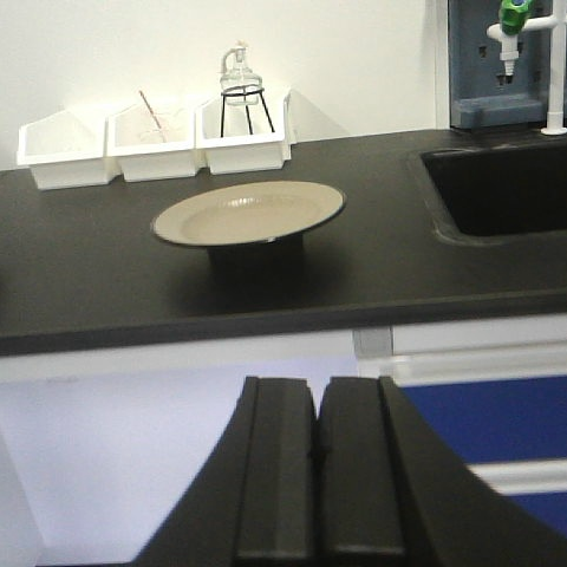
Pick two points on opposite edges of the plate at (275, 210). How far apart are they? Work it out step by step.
Actual span ≈ 21.8 cm
Edge pixels: (153, 222), (342, 205)
Apparent span = √((342 − 153)² + (222 − 205)²) = 190 px
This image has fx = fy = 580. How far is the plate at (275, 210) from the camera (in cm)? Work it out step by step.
Distance from the camera = focal length × actual span ÷ apparent span = 580 × 21.8 ÷ 190 = 66.5 cm
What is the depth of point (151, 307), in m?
0.587
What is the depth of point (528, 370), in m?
0.586
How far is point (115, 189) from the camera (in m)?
1.024
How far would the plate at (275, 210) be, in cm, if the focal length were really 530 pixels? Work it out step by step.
Distance from the camera = focal length × actual span ÷ apparent span = 530 × 21.8 ÷ 190 = 60.8 cm
